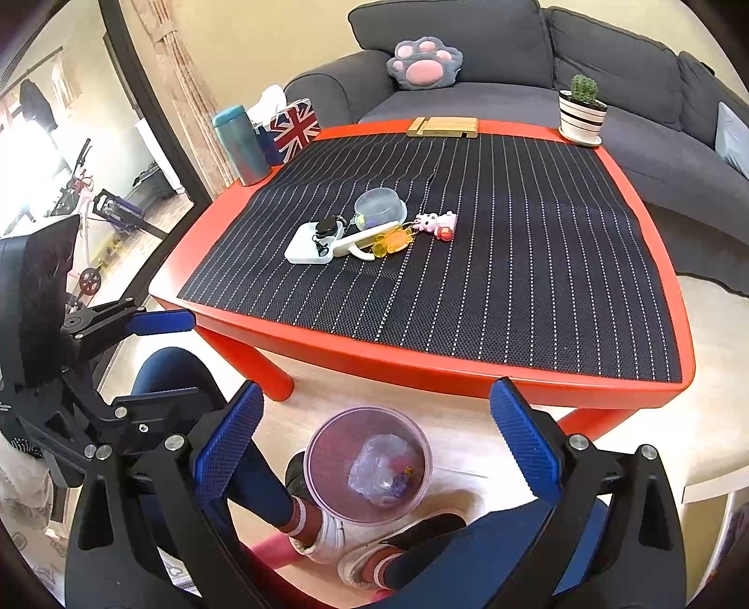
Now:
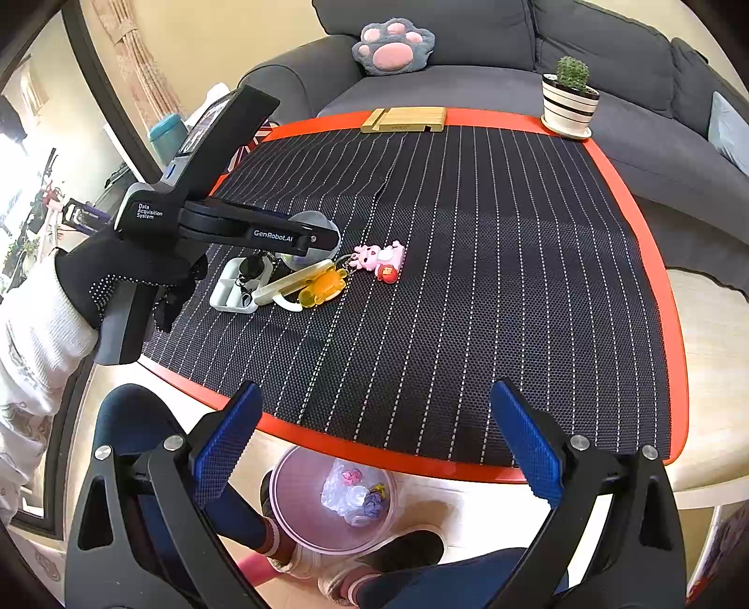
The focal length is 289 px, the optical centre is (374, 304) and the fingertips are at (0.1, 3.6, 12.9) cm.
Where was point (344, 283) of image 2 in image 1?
[410, 238]
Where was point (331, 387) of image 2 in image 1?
[402, 315]
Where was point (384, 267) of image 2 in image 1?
[442, 228]
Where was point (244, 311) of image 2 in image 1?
[319, 262]
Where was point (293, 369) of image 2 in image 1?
[368, 302]
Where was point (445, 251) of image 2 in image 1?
[487, 222]
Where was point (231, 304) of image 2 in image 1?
[306, 256]
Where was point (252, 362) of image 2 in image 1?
[328, 298]
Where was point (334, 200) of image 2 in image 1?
[393, 183]
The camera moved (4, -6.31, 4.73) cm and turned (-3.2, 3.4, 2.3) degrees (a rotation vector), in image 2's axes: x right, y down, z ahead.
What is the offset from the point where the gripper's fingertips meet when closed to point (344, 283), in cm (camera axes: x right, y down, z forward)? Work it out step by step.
In image 1: (410, 238)
Lens distortion: small
Corrected for the turn = (410, 238) rotated by (3.2, -3.4, -2.3) degrees = (390, 220)
Shift in y = 220 - 283 = -63 px
Pixels from centre = 220 - 304 = -84 px
Depth = (focal length · move down - pixels from centre · move ahead) / shift = (289 · (-6.31) - (-84) · 4.73) / (-63) = (-1823.59 - (-397.32)) / (-63) = -1426.27 / (-63) = 22.6 cm
Right of the camera = (x - centre x) · depth / focal length = (344 - 374) · 22.6 / 289 = -2.3 cm
Down from the camera = (y - centre y) · depth / focal length = (283 - 304) · 22.6 / 289 = -1.6 cm
From the fingertips = (right, down, depth) - fingertips = (-2.3, -1.6, 22.6) - (0.1, 3.6, 12.9) = (-2.4, -5.2, 9.7) cm
If I closed now, would that point be between the fingertips? no
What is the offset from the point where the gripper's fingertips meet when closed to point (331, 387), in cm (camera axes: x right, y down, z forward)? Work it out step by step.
In image 1: (402, 315)
Lens distortion: small
Corrected for the turn = (402, 315) rotated by (3.2, -3.4, -2.3) degrees = (385, 298)
Shift in y = 298 - 387 = -89 px
Pixels from centre = 298 - 304 = -6 px
Depth = (focal length · move down - pixels from centre · move ahead) / shift = (289 · (-6.31) - (-6) · 4.73) / (-89) = (-1823.59 - (-28.38)) / (-89) = -1795.21 / (-89) = 20.2 cm
Right of the camera ≈ -3.1 cm
Down from the camera ≈ 6.0 cm
From the fingertips = (right, down, depth) - fingertips = (-3.1, 6.0, 20.2) - (0.1, 3.6, 12.9) = (-3.2, 2.4, 7.3) cm
If I closed now, would that point be between the fingertips? no
